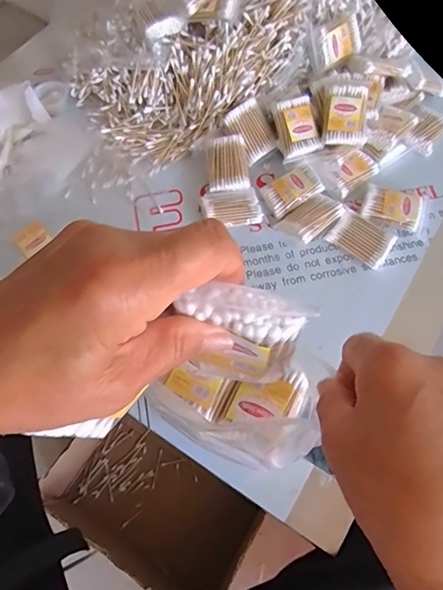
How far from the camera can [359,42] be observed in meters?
0.61

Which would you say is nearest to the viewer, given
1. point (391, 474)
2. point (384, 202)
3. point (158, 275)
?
point (158, 275)

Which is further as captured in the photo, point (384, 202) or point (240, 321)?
point (384, 202)

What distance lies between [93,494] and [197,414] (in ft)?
2.06

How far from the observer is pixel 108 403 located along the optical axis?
0.521 feet

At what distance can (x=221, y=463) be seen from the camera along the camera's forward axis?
0.46m

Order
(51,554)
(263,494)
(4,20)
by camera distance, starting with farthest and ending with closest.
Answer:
(4,20) > (263,494) > (51,554)

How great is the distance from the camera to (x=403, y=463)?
0.558 feet

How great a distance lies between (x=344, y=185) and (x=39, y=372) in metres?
0.52

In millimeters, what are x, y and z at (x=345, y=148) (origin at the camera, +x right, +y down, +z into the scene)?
(167, -197, 570)

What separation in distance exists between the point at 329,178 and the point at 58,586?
537mm

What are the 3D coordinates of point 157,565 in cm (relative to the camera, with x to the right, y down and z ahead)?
(-11.8, 50.3, 79.2)

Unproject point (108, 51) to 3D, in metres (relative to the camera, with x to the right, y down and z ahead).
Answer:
(-0.157, -0.339, 0.590)

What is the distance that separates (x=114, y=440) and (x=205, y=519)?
0.24 m

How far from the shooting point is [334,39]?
580 mm

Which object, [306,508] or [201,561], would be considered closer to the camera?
[306,508]

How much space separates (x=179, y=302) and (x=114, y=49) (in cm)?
54.7

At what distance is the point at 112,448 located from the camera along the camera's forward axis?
0.88 meters

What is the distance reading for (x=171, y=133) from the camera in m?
0.62

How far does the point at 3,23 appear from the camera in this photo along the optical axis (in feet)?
4.74

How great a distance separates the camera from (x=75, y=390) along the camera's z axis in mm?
149

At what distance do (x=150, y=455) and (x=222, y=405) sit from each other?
60.7cm

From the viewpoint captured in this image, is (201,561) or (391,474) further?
(201,561)
